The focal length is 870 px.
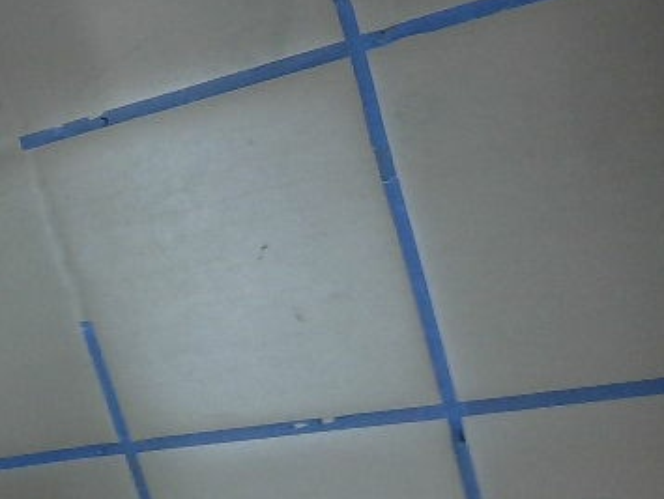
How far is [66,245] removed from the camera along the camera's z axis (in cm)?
61.1

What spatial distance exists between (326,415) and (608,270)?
0.206 m

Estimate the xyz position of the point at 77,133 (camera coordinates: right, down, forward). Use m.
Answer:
(-0.174, -0.080, 0.582)

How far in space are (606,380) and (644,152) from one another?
13.9 centimetres

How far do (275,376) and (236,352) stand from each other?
0.104 feet

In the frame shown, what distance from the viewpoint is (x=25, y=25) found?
0.568 metres

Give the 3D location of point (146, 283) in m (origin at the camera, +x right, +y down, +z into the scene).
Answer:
(-0.130, 0.024, 0.602)

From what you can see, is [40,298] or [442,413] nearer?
[442,413]

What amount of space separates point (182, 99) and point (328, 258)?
14.0cm

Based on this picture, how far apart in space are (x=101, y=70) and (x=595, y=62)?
1.003 feet

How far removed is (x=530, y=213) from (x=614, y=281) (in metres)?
0.061

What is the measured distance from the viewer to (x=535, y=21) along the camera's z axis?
492 millimetres

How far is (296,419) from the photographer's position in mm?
603

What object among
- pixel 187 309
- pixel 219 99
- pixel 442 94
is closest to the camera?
pixel 442 94

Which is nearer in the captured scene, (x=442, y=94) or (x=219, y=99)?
(x=442, y=94)

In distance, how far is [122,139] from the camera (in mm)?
575

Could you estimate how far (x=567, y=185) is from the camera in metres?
0.514

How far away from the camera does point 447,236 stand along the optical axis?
0.539 m

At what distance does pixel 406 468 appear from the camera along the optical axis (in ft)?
1.943

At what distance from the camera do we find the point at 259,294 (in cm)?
58.2

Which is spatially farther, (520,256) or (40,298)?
(40,298)

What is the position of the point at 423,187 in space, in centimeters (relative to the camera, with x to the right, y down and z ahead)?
(5.5, -3.8, 53.4)

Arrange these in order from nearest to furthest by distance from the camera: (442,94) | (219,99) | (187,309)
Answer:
(442,94) < (219,99) < (187,309)
